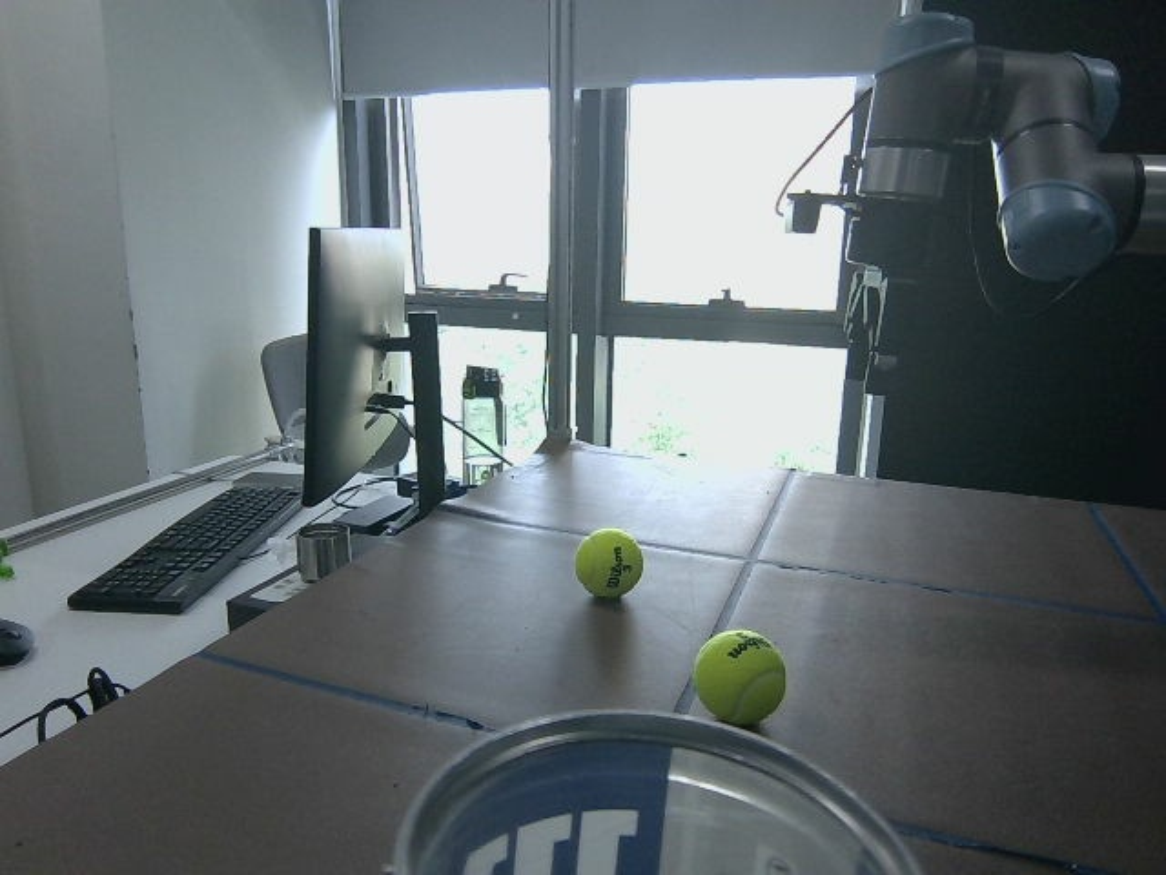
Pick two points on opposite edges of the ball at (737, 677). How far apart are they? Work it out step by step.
Actual span ≈ 6.4 cm
Opposite edges: (695, 677), (784, 677)
Span in pixels = 784 - 695 = 89 px
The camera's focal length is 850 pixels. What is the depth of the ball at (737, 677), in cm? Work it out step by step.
Distance = focal length × actual span / span in pixels = 850 × 6.4 / 89 = 61.1 cm
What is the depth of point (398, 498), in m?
1.377
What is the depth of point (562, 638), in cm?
75.5
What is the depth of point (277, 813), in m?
0.521
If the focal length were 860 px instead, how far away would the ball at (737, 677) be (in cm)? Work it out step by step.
Distance = focal length × actual span / span in pixels = 860 × 6.4 / 89 = 61.8 cm
